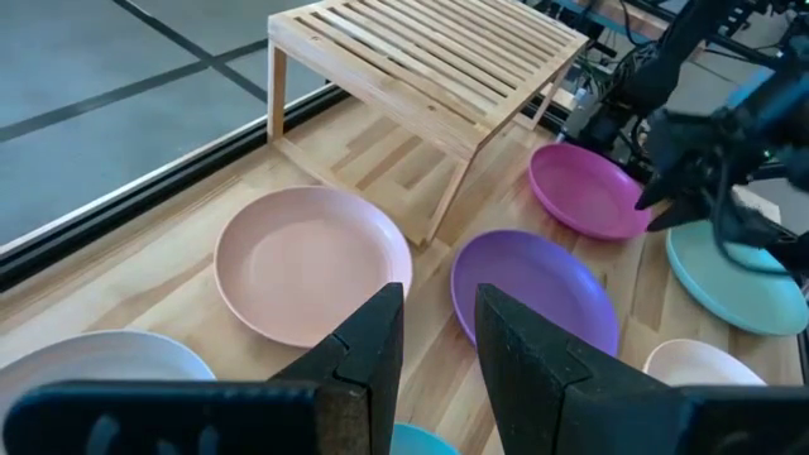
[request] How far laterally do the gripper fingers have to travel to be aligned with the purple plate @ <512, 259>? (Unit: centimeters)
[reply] Just about 12.0 centimeters to the right.
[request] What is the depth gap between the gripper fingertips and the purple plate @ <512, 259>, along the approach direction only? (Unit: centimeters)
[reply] 37.2 centimeters from the fingertips.
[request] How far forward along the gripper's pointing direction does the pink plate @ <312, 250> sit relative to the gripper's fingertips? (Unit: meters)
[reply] Roughly 0.320 meters ahead of the tips.
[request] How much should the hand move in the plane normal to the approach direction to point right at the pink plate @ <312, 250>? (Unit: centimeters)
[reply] To line the gripper up with the pink plate @ <312, 250> in its own frame, it should move 11.5 centimeters to the left and 11.9 centimeters down.
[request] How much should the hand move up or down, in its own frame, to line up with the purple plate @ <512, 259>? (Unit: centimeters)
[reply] The up/down offset of the purple plate @ <512, 259> from the tool axis, in gripper coordinates, is 15.2 centimeters down.
